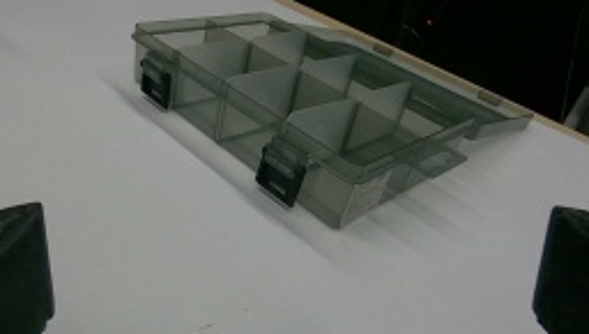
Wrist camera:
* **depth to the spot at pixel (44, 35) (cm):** 38.7
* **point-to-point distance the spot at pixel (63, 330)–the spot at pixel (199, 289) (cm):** 5.6
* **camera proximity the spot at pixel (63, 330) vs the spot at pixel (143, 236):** spot at pixel (63, 330)
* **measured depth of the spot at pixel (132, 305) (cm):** 19.0
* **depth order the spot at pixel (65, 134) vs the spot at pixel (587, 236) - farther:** spot at pixel (65, 134)
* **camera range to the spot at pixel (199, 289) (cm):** 20.6
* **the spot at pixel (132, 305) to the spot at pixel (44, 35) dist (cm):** 28.7
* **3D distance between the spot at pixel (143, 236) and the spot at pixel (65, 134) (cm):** 9.6
